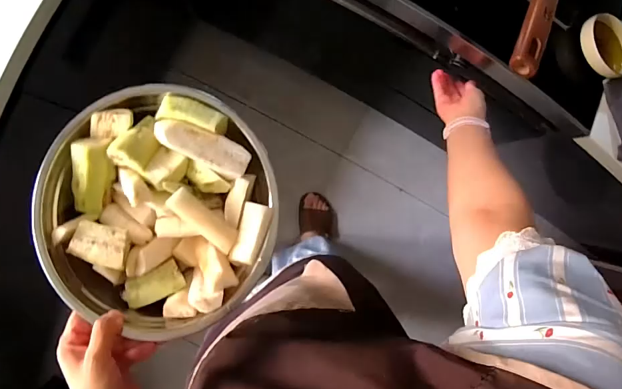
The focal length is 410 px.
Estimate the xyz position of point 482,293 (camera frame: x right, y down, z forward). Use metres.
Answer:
(0.129, 0.074, 0.283)

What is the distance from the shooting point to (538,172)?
137.3 centimetres

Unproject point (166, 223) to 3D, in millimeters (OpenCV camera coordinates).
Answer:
(-136, 26, 369)

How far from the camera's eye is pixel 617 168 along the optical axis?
58.9 centimetres

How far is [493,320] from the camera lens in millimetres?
258

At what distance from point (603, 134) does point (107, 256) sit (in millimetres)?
744

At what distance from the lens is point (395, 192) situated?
1.30m

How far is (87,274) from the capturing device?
14.63 inches

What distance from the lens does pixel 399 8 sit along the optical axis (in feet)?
2.07

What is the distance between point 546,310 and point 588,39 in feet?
1.77

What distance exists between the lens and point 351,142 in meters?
1.29

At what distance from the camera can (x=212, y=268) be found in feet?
1.17

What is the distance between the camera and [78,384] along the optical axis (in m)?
0.27

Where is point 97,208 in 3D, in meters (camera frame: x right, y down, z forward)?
(-0.208, 0.012, 0.361)

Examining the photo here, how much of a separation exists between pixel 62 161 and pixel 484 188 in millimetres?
418
